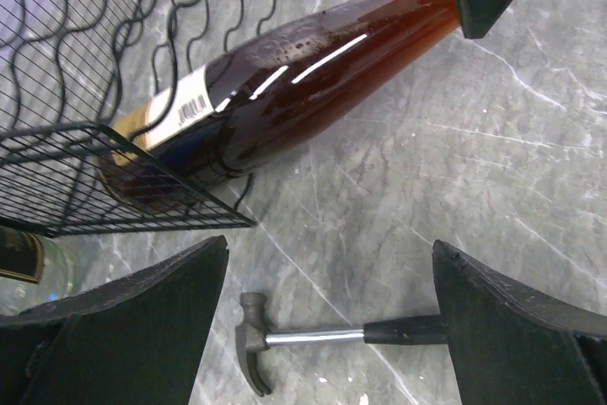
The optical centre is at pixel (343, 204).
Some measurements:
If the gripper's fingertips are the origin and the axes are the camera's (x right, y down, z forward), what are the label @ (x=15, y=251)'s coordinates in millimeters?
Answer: (-230, 16, 110)
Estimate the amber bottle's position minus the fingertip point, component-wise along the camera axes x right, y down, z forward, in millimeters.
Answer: (-39, -81, 64)
